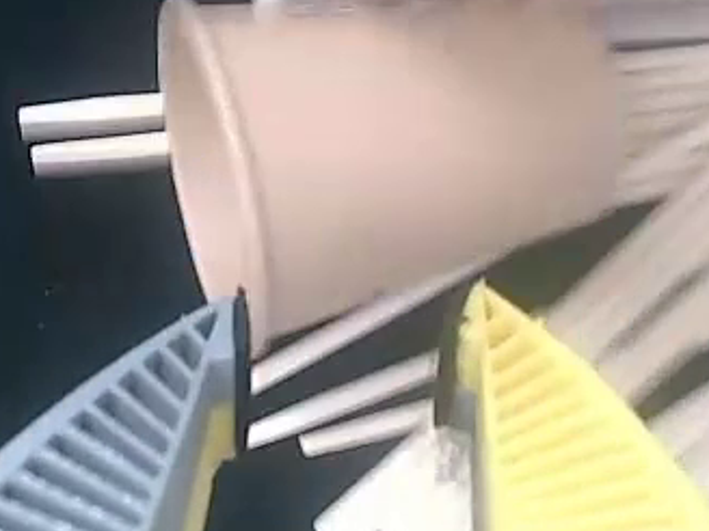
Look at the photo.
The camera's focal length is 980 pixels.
- Pixel <416, 389> is further than pixel <27, 467> by how much?
- 6.1 inches.
- How far apart, point to point, are pixel <27, 467> and pixel <416, 378>?
- 6.4 inches.
- I want to know how far pixel <416, 378> is from the camera.
- 10.0 inches.
- Tell me how far it is between pixel <61, 29> and pixel <634, 171>.
- 6.1 inches.
- Please report the distance between the lens and pixel <634, 171>.
- 10.3 inches.
